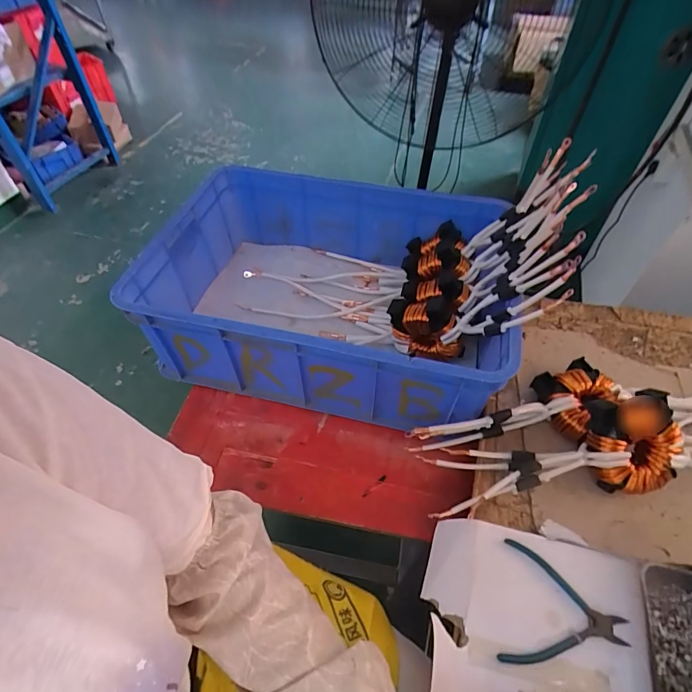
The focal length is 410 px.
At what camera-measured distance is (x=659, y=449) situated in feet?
1.844

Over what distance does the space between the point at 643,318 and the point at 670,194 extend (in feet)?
2.614

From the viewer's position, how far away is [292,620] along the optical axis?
336 millimetres

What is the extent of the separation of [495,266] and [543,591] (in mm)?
481

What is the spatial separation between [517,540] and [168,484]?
0.439m

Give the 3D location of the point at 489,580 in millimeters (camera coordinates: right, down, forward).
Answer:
(173, 284, 502)

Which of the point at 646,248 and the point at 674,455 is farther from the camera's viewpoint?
the point at 646,248

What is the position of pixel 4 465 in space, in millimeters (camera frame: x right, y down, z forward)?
(-143, 50, 173)

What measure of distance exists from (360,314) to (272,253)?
11.48 inches

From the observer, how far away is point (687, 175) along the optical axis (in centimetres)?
122.7

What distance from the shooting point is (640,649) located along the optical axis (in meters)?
0.451

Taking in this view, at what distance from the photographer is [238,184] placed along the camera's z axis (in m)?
0.881

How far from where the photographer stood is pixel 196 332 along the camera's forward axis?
24.65 inches

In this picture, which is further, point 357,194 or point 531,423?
point 357,194

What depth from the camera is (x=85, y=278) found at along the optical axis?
83.60 inches

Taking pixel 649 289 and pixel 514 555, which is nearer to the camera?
pixel 514 555

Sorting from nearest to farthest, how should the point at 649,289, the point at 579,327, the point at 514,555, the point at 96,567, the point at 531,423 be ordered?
the point at 96,567 → the point at 514,555 → the point at 531,423 → the point at 579,327 → the point at 649,289

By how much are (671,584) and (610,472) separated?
0.134m

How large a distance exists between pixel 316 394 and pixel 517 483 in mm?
330

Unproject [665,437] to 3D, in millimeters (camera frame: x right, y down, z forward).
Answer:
(431, 124, 558)

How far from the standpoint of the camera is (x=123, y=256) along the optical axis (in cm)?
218.3

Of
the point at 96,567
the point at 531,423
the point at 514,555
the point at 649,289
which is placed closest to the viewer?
the point at 96,567

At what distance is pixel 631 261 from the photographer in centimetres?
147.7
